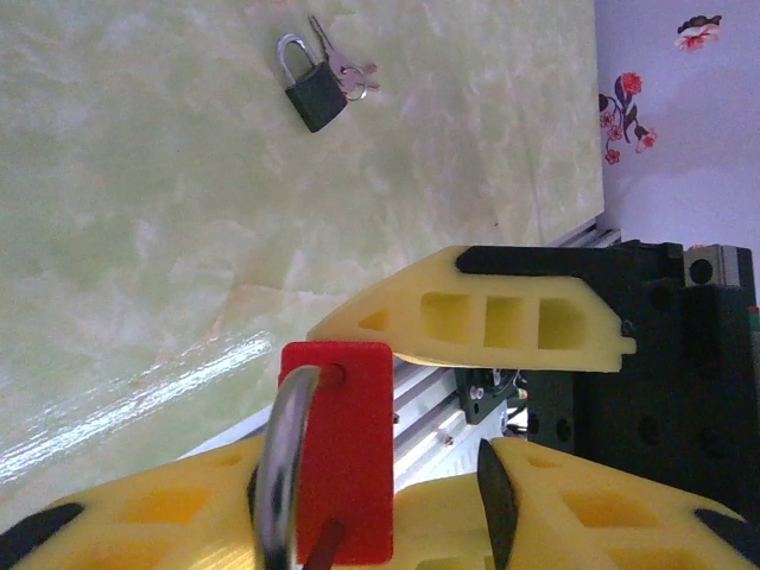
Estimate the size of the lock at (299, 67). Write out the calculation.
Physical size ≈ 5.1 cm
Edge pixels: (282, 38), (331, 118)
Size in pixels = sqrt((331 - 282)^2 + (118 - 38)^2) = 94 px
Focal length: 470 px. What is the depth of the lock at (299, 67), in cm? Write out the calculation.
Depth = focal length * physical size / size in pixels = 470 * 5.1 / 94 = 25.5 cm
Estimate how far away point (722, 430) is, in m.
0.094
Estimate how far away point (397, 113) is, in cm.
33.3
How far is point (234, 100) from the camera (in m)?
0.246
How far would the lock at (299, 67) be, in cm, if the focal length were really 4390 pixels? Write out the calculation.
Depth = focal length * physical size / size in pixels = 4390 * 5.1 / 94 = 238.2 cm
